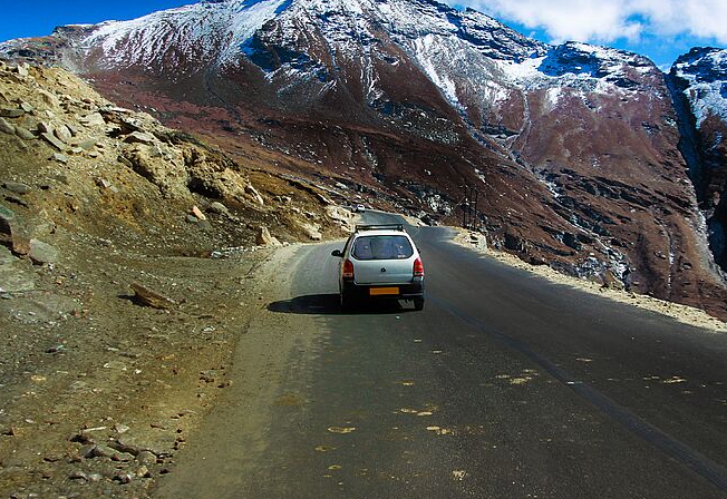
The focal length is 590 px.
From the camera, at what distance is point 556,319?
10760 mm

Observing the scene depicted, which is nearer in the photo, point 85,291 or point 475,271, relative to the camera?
point 85,291

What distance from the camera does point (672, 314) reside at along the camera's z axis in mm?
11208

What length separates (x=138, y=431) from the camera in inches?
204

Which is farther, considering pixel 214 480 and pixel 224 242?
pixel 224 242

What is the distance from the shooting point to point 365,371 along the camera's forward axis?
23.7ft

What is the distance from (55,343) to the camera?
7599 millimetres

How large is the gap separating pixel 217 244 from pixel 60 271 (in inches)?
450

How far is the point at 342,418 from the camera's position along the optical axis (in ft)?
18.1

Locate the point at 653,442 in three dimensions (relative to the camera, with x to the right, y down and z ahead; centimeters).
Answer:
(236, 157, 464)

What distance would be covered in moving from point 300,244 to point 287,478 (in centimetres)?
2538

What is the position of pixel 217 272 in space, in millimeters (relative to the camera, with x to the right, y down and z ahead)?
(-3882, 621, 15857)

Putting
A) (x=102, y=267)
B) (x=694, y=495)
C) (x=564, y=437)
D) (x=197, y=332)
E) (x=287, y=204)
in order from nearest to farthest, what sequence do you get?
(x=694, y=495), (x=564, y=437), (x=197, y=332), (x=102, y=267), (x=287, y=204)

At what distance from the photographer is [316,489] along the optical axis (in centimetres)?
403

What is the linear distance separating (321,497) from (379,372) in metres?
3.31

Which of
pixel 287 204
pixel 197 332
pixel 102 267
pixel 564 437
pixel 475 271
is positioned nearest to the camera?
pixel 564 437

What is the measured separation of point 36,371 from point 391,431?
13.4 feet

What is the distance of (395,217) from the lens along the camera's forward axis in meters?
69.4

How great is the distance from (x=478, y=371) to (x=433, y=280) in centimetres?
1054

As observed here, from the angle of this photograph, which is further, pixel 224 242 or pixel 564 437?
pixel 224 242

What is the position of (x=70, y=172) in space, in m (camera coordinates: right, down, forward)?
(-8.75, -2.31, 17.98)

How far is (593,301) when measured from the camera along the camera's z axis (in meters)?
13.0

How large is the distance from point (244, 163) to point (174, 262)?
2208 inches
